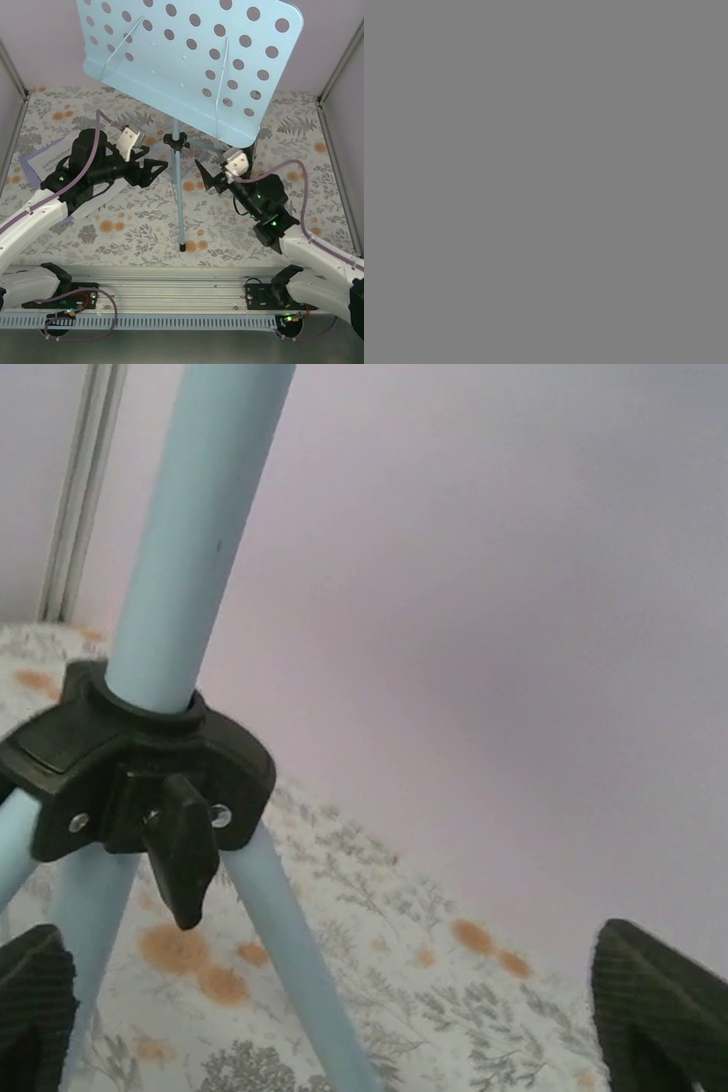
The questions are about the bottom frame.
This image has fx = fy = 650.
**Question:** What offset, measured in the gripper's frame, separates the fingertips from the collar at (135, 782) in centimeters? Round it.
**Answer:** 4 left / 1 up / 4 forward

